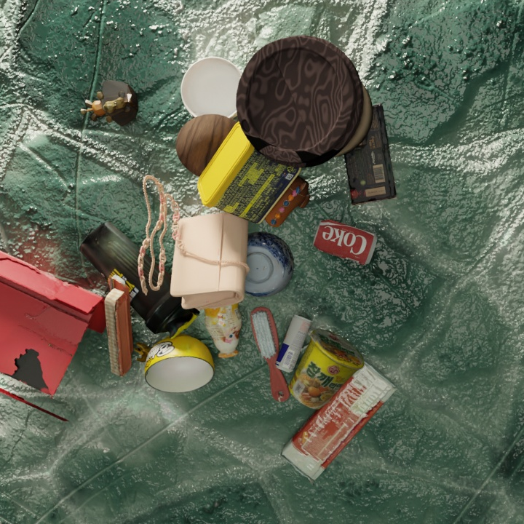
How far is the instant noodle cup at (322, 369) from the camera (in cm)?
110.7
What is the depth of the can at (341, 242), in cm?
108.9
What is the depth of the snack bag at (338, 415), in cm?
114.0
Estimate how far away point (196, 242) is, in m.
0.964
